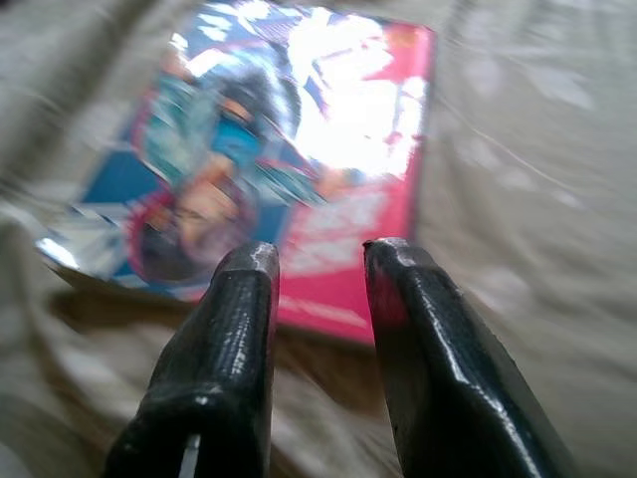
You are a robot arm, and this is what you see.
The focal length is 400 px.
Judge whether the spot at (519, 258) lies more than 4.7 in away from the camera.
Yes

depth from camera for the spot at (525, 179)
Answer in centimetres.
About 19.5 cm

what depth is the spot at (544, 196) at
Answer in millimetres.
About 189 mm

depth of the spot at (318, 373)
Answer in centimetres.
About 15.4 cm

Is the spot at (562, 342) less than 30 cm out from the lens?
Yes

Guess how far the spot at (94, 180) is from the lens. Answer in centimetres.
About 19.0 cm

